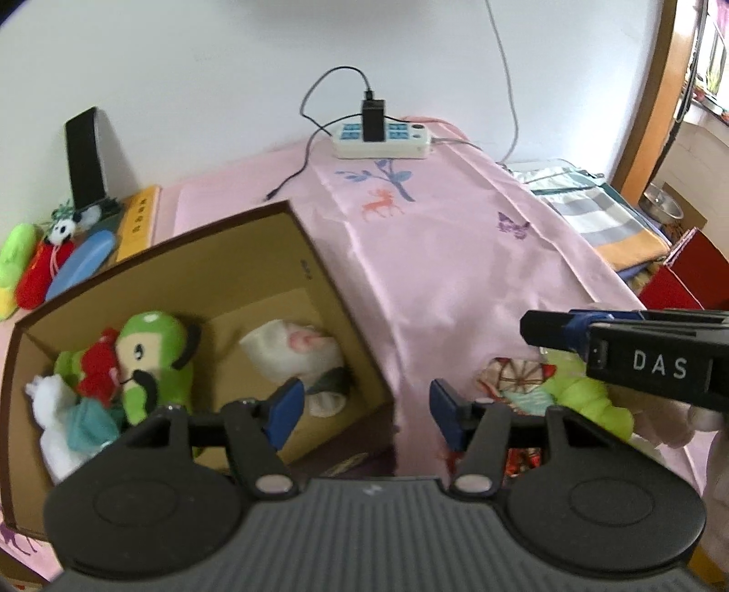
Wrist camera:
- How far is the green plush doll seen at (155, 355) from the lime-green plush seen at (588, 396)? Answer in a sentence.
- Measured point to point, the green plush doll seen at (155, 355) and the lime-green plush seen at (588, 396) are 14 in apart.
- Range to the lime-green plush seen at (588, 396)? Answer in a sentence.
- The depth of the lime-green plush seen at (588, 396) is 9 in.
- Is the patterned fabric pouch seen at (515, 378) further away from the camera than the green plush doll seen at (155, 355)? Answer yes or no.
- yes
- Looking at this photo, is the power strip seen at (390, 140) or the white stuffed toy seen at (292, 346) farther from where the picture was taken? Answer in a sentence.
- Given the power strip seen at (390, 140) and the white stuffed toy seen at (292, 346), the farther one from the lens is the power strip.
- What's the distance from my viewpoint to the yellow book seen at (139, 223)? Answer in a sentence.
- The distance between the lens and the yellow book seen at (139, 223) is 17 in.
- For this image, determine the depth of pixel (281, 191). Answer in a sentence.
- In this image, the depth of pixel (281, 191) is roughly 19 in.
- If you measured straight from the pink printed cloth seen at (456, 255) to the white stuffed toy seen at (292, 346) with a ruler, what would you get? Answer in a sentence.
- Taking depth into account, the pink printed cloth seen at (456, 255) and the white stuffed toy seen at (292, 346) are 9 in apart.
